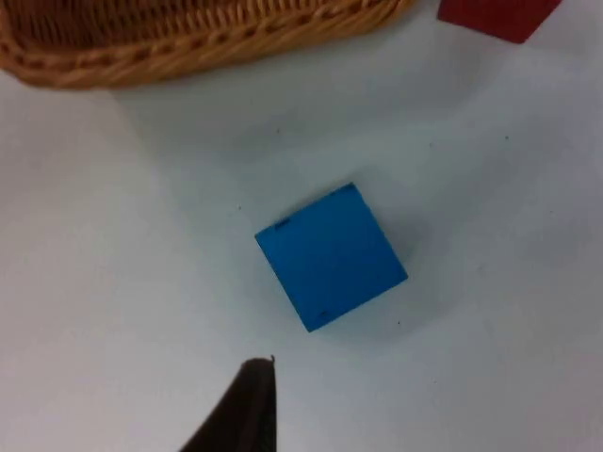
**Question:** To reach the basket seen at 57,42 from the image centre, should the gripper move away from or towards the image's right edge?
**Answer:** away from

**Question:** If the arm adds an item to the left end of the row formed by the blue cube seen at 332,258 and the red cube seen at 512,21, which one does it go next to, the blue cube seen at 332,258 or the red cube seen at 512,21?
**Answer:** the blue cube

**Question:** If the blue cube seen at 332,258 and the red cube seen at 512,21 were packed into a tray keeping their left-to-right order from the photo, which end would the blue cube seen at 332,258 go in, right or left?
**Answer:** left

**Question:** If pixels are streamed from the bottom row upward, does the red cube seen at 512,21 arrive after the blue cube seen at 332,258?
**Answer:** yes

